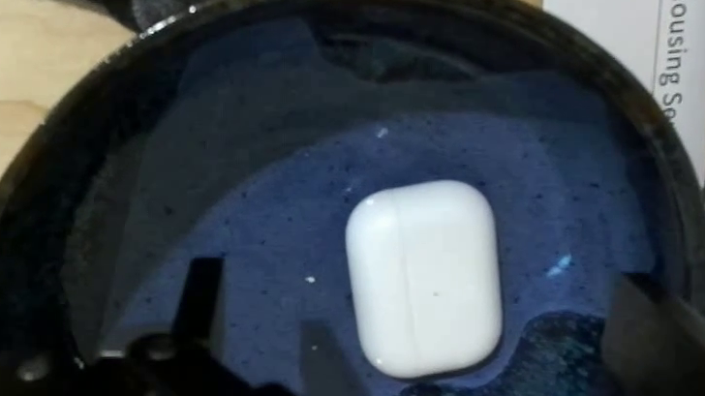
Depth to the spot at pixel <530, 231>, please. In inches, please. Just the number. 8.6
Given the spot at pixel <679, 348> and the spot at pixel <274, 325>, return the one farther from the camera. spot at pixel <274, 325>
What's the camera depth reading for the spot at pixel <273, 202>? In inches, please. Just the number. 8.4
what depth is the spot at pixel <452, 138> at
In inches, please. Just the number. 8.2
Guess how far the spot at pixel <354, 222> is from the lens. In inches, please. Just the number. 8.5
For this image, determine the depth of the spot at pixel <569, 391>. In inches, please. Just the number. 8.8
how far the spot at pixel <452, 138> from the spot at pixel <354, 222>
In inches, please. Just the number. 1.5
